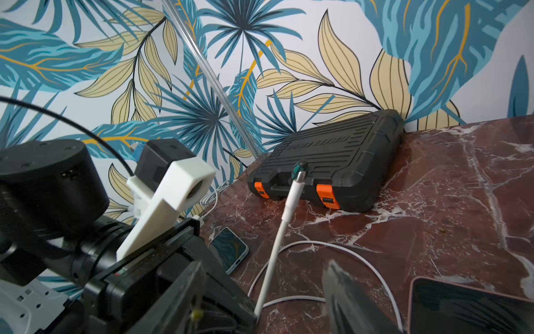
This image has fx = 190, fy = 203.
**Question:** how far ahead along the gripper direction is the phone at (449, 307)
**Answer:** 51 mm

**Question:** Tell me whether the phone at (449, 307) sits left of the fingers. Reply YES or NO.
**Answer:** NO

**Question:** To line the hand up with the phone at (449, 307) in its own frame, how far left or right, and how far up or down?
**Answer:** right by 194 mm, down by 124 mm

